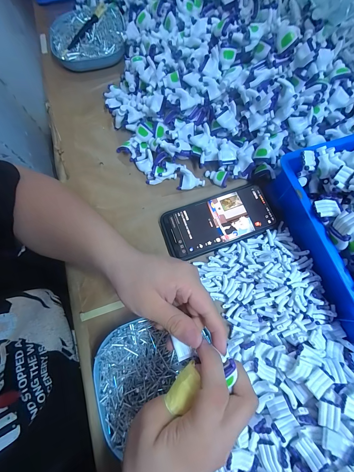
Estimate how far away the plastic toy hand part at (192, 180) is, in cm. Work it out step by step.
Opposite edges: (179, 181), (205, 181)
Actual size across the line of sight ~ 4.0 cm
Size in pixels = 205 - 179 = 26 px
Focal length ~ 230 px
Distance = focal length * actual size / size in pixels = 230 * 4.0 / 26 = 35.4 cm
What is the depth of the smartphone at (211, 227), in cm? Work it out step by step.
Opposite edges: (164, 241), (269, 205)
Actual size across the line of sight ~ 16.4 cm
Size in pixels = sqrt((269 - 164)**2 + (241 - 205)**2) = 111 px
Distance = focal length * actual size / size in pixels = 230 * 16.4 / 111 = 34.0 cm
